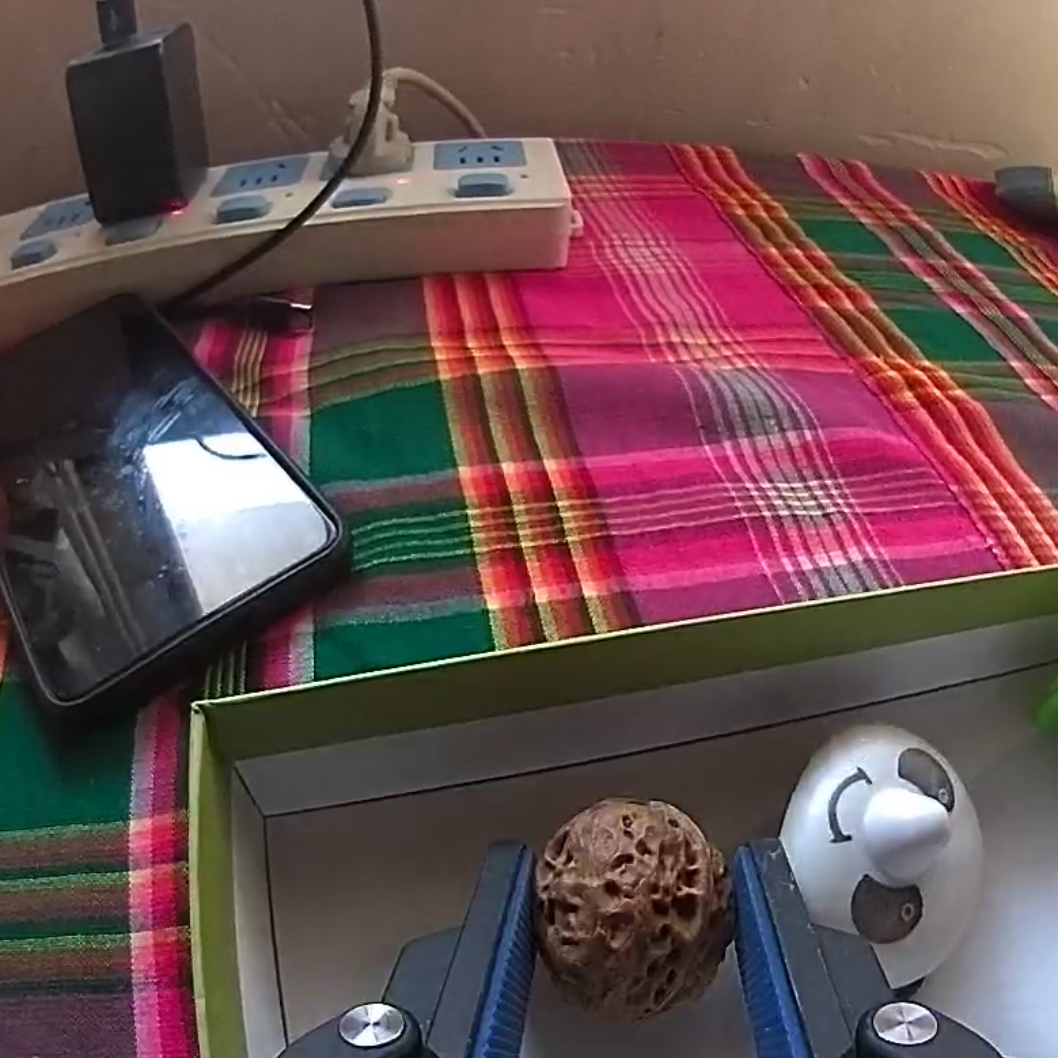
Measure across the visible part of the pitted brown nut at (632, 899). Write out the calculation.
Physical size ≈ 3.1 cm
Edge pixels: (632, 799), (632, 1019)
Size in the image = 1019 - 799 = 220 px
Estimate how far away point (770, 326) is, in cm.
25.4
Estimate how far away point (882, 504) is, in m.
0.204
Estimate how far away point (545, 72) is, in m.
0.345
